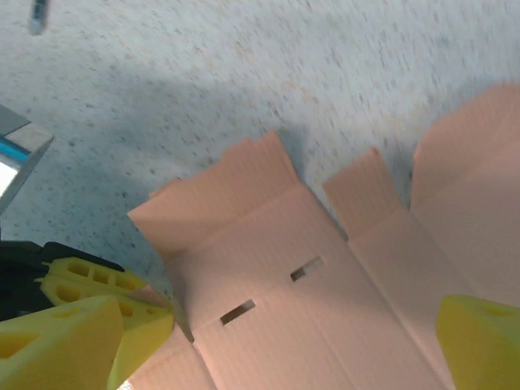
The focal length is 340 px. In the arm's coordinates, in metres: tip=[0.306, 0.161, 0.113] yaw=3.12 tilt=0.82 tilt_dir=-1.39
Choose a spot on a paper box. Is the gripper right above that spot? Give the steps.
Paper box: pixel (340, 270)
Going straight down, the gripper lands at: (317, 308)
Offset right in the image ~ 0.015 m
Offset up in the image ~ 0.020 m
Image right, in the arm's axes = (cos(yaw), sin(yaw)) = (cos(3.12), sin(3.12)) = (-1.000, 0.022)
Image up, in the arm's axes = (-sin(yaw), cos(yaw)) = (-0.022, -1.000)
Move = offset right * image right + offset up * image up = 0.015 * (-1.000, 0.022) + 0.020 * (-0.022, -1.000) = (-0.015, -0.020) m
Target = tip + move = (0.306, 0.161) + (-0.015, -0.020) = (0.291, 0.141) m
Length of the move = sqrt((-0.015)**2 + (-0.020)**2) = 0.025 m
Lined up (within 0.02 m)? 0.025 >= 0.02, so no
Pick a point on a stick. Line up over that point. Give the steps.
Stick: pixel (38, 3)
Going straight down, the gripper lands at: (317, 308)
Offset right in the image ~ -0.257 m
Offset up in the image ~ 0.281 m
Image right, in the arm's axes = (cos(yaw), sin(yaw)) = (cos(3.12), sin(3.12)) = (-1.000, 0.022)
Image up, in the arm's axes = (-sin(yaw), cos(yaw)) = (-0.022, -1.000)
Move = offset right * image right + offset up * image up = -0.257 * (-1.000, 0.022) + 0.281 * (-0.022, -1.000) = (0.251, -0.287) m
Target = tip + move = (0.306, 0.161) + (0.251, -0.287) = (0.557, -0.126) m
Length of the move = sqrt(0.251**2 + (-0.287)**2) = 0.381 m
Lined up before moving (within 0.02 m)? 0.381 >= 0.02, so no
